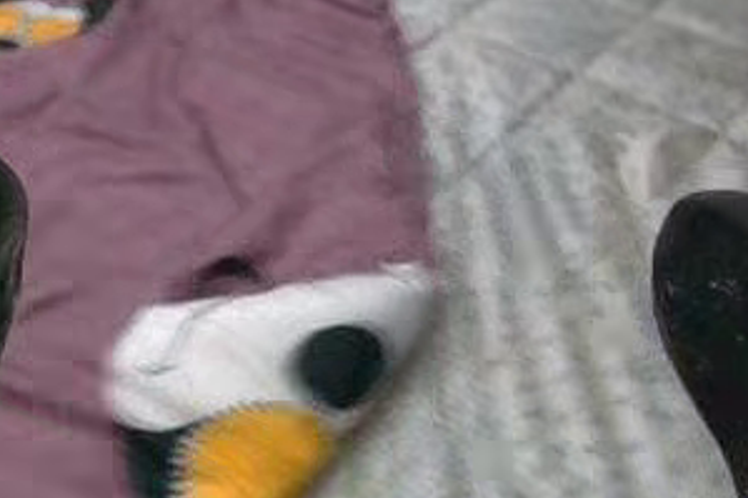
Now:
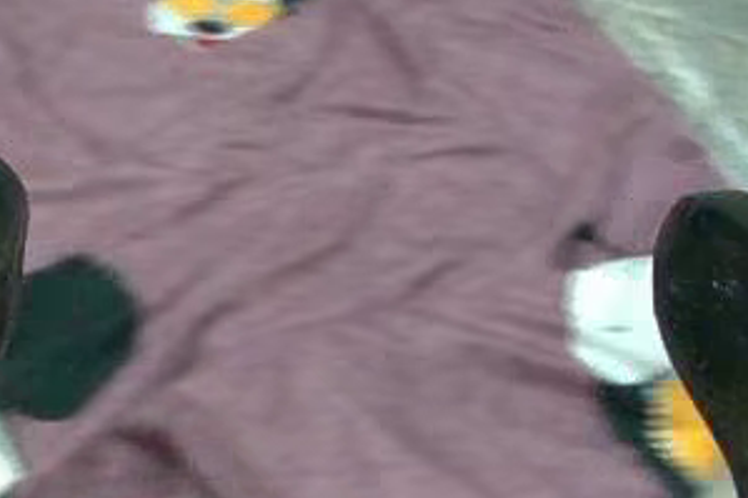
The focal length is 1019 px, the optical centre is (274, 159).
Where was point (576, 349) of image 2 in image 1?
[108, 387]
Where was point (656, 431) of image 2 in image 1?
[176, 482]
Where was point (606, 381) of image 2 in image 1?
[129, 424]
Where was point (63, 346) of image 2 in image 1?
out of view
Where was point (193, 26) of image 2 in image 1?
out of view
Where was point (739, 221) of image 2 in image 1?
on the gripper
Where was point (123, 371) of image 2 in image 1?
out of view
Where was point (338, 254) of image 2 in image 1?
out of view
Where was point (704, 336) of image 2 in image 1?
on the gripper
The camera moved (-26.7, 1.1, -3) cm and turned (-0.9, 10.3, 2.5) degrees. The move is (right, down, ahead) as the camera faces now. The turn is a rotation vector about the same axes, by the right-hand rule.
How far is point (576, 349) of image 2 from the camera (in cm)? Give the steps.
Match in image 1: (108, 387)
Lens distortion: small
Corrected for the turn = (108, 387) rotated by (0.9, -10.3, -2.5) degrees = (-76, 392)
Parallax in x = -76 − 576 = -652 px
Pixels from centre = -76 − 274 = -350 px
Depth = (focal length × move right − pixels from centre × move ahead) ÷ parallax = (1019 × (-26.7) − (-350) × (-3)) ÷ (-652) = (-27207.3 − 1050) ÷ (-652) = -28257.3 ÷ (-652) = 43.3 cm
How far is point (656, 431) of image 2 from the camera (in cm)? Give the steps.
Match in image 1: (176, 482)
Lens distortion: small
Corrected for the turn = (176, 482) rotated by (0.9, -10.3, -2.5) degrees = (1, 483)
Parallax in x = 1 − 656 = -655 px
Pixels from centre = 1 − 274 = -273 px
Depth = (focal length × move right − pixels from centre × move ahead) ÷ parallax = (1019 × (-26.7) − (-273) × (-3)) ÷ (-655) = (-27207.3 − 819) ÷ (-655) = -28026.3 ÷ (-655) = 42.8 cm
